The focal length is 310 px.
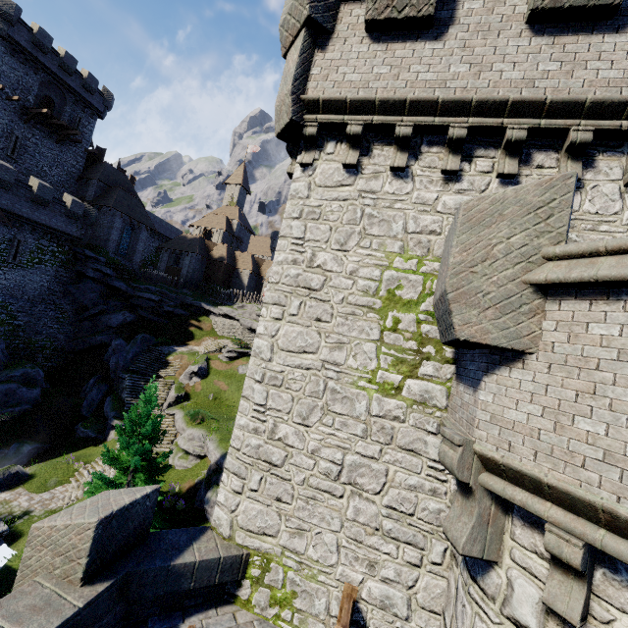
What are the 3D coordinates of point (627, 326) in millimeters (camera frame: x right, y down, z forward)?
(3019, 118, 3023)

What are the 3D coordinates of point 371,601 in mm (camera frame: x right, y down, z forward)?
(1014, 5070, 5547)

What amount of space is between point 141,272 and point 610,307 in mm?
46110

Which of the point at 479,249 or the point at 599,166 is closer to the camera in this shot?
the point at 479,249

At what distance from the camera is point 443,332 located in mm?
4738

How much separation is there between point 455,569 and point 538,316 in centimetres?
426

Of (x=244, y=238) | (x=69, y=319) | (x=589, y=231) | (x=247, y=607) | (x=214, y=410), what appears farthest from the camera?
(x=244, y=238)

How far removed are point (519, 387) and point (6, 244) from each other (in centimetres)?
3803

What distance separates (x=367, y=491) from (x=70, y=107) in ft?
158

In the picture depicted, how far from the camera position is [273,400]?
21.2 ft

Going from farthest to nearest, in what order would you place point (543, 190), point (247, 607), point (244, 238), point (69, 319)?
1. point (244, 238)
2. point (69, 319)
3. point (247, 607)
4. point (543, 190)

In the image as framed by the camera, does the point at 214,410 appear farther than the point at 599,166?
Yes

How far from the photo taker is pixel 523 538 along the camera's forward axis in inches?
147

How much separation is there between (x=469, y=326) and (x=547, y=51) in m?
5.74

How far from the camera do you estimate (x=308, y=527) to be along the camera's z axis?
5973 mm

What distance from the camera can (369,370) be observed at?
19.9ft

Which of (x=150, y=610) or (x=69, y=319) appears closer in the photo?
(x=150, y=610)

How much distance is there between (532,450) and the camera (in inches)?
136

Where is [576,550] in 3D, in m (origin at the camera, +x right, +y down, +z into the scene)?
(2.56, 2.31, 3.06)

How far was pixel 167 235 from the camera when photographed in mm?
60188

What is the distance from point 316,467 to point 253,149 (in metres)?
67.4

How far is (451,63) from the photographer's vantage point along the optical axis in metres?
6.10

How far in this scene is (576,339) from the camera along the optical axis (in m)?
3.34
